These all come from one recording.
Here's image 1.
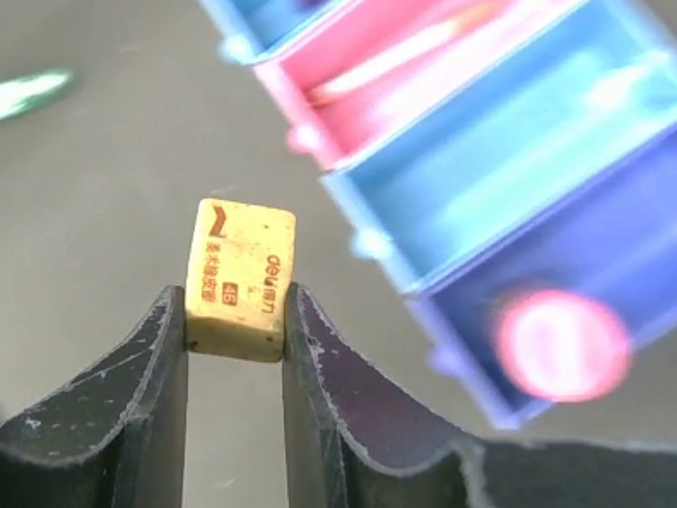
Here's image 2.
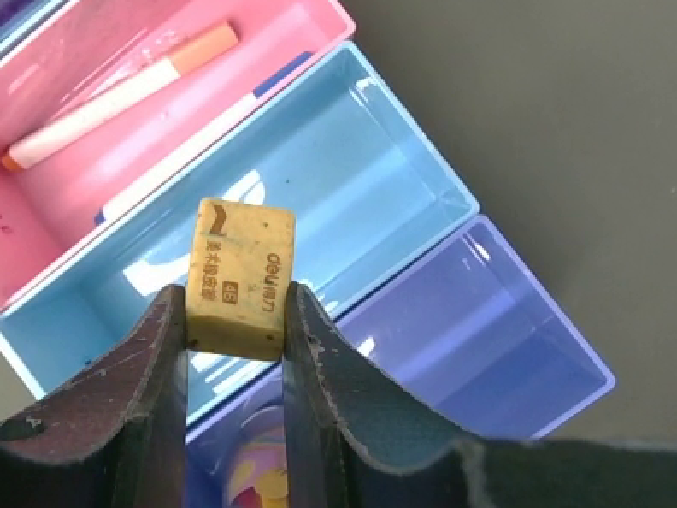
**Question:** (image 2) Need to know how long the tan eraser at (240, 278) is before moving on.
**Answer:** about 3.3 centimeters

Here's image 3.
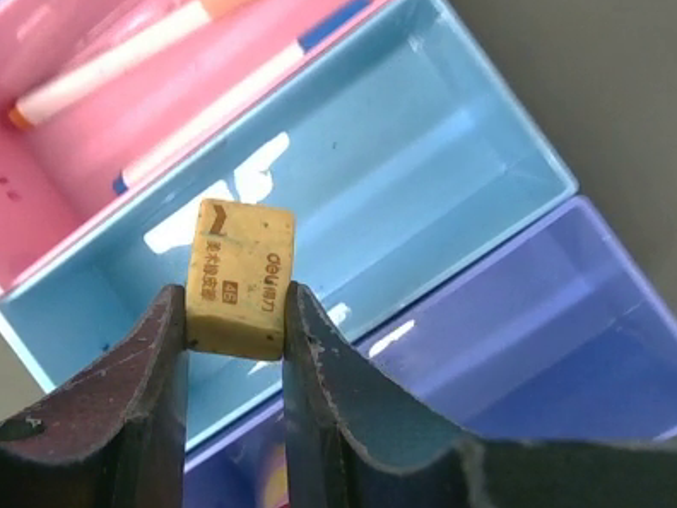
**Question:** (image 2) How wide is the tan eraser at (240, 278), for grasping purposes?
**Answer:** about 2.1 centimeters

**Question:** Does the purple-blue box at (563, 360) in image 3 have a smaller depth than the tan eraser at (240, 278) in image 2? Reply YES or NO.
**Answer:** NO

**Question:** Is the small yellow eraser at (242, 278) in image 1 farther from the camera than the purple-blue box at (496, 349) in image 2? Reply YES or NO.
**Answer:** NO

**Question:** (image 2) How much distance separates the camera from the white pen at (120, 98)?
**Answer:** about 30.2 centimeters

